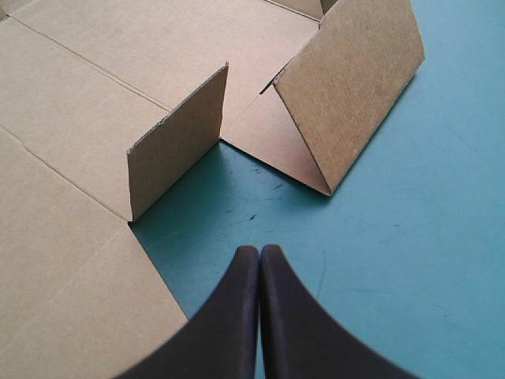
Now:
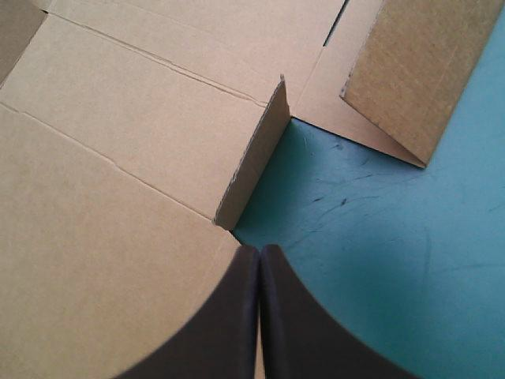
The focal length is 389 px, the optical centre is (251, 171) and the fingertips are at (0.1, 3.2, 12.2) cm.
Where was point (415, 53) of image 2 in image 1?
[334, 86]
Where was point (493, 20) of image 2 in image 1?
[393, 100]
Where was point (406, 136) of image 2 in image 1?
[319, 152]
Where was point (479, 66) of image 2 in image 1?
[380, 131]
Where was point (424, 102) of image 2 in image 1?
[336, 131]
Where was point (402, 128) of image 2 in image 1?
[316, 142]
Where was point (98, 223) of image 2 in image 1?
out of view
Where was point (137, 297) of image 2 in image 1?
out of view
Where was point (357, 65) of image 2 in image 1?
[291, 66]
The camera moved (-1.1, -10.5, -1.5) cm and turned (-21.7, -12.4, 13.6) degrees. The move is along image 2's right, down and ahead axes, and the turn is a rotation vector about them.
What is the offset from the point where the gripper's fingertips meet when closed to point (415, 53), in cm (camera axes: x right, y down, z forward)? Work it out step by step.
Same point in image 1: (334, 86)
Lens distortion: small
With the camera's turn undone = (334, 86) rotated by (21.7, 12.4, -13.6) degrees = (405, -141)
Disparity in y = -141 - 53 = -194 px
Pixels from centre = -141 - 171 = -312 px
Depth = (focal length * move down - pixels from centre * move ahead) / disparity = (389 * (-10.5) - (-312) * (-1.5)) / (-194) = (-4084.5 - 468) / (-194) = -4552.5 / (-194) = 23.5 cm
Right of the camera: about 9.8 cm
Down from the camera: about -7.0 cm
Offset = (right, down, depth) - fingertips = (9.8, -7.0, 23.5) - (0.1, 3.2, 12.2) = (9.7, -10.2, 11.3) cm
Between the fingers? no
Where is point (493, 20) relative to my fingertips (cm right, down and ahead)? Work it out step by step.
Same point in image 1: (393, 100)
Lens distortion: small
With the camera's turn undone = (393, 100) rotated by (21.7, 12.4, -13.6) degrees = (489, -150)
Disparity in y = -150 - 20 = -170 px
Pixels from centre = -150 - 171 = -321 px
Depth = (focal length * move down - pixels from centre * move ahead) / disparity = (389 * (-10.5) - (-321) * (-1.5)) / (-170) = (-4084.5 - 481.5) / (-170) = -4566 / (-170) = 26.9 cm
Right of the camera: about 16.6 cm
Down from the camera: about -10.3 cm
Offset = (right, down, depth) - fingertips = (16.6, -10.3, 26.9) - (0.1, 3.2, 12.2) = (16.5, -13.5, 14.7) cm
Between the fingers? no
